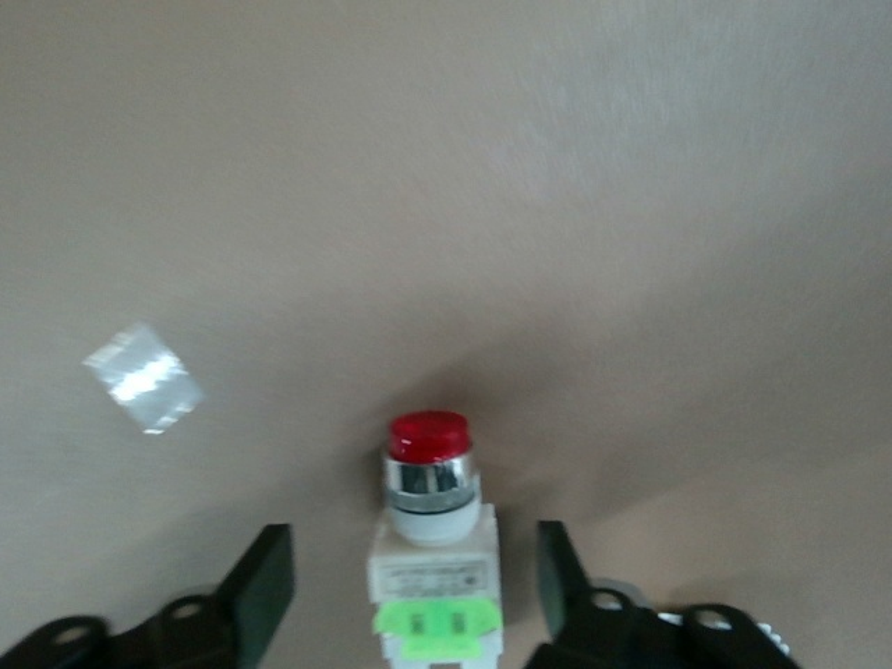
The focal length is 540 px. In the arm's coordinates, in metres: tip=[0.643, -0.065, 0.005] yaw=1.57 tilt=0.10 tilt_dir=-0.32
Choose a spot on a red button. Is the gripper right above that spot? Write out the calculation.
Red button: pixel (425, 438)
Going straight down, the gripper lands at: (416, 544)
Gap right in the image: about 0.004 m
Gap up in the image: about 0.037 m
Image right, in the arm's axes = (cos(yaw), sin(yaw)) = (cos(1.57), sin(1.57)) = (0.001, 1.000)
Image up, in the arm's axes = (-sin(yaw), cos(yaw)) = (-1.000, 0.001)
Move = gap right * image right + gap up * image up = 0.004 * (0.001, 1.000) + 0.037 * (-1.000, 0.001) = (-0.037, 0.004) m
New position = tip + move = (0.643, -0.065) + (-0.037, 0.004) = (0.606, -0.061) m
Length of the move = sqrt((-0.037)^2 + 0.004^2) = 0.037 m
Lined up (within 0.02 m)? 0.037 >= 0.02, so no
